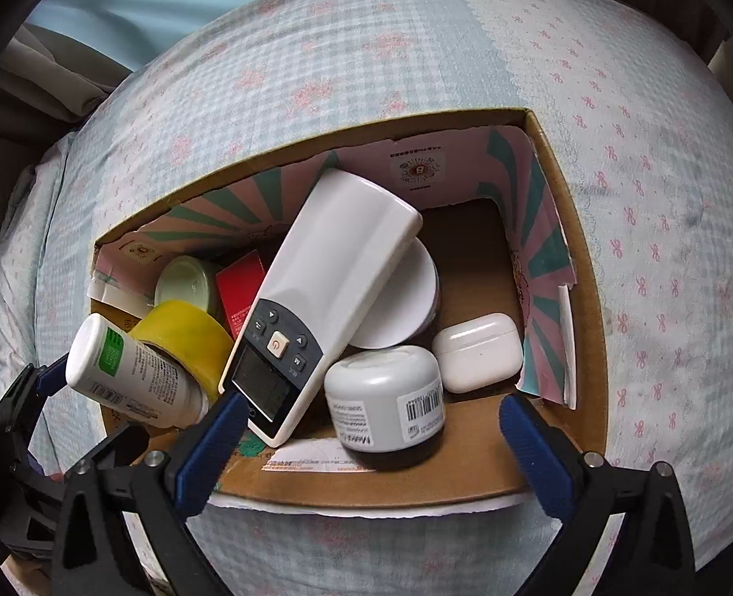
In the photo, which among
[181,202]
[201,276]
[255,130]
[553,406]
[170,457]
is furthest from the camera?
[255,130]

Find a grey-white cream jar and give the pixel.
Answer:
(388, 400)

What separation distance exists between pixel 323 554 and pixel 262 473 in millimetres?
149

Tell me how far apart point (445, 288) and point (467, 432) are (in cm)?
9.4

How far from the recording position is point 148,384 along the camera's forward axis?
0.139 m

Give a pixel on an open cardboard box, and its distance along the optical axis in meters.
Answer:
(586, 288), 0.093 meters

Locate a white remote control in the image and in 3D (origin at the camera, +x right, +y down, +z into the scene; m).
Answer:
[332,288], at (-0.016, -0.005, 0.141)

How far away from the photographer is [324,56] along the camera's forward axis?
0.242 meters

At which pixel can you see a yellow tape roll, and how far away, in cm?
[186,336], 16.6 cm

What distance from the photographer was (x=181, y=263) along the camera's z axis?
0.644ft

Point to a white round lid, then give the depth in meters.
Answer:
(401, 302), 0.150 meters

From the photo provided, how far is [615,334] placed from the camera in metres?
0.167

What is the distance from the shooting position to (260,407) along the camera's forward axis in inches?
6.22

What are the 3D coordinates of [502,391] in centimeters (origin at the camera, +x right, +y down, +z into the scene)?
(8.9, 6.1, 17.5)

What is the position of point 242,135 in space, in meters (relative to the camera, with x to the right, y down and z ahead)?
(-0.127, -0.167, 0.253)

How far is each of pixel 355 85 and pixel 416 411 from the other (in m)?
0.275

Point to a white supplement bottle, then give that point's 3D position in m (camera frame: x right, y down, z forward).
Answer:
(128, 373), at (-0.138, 0.043, 0.127)

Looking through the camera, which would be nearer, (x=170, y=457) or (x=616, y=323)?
(x=170, y=457)

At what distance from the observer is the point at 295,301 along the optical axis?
147mm

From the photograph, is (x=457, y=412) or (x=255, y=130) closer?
(x=457, y=412)

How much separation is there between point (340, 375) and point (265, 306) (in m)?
0.056

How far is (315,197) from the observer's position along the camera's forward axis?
0.144m

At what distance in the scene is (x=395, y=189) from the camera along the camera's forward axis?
6.58 inches
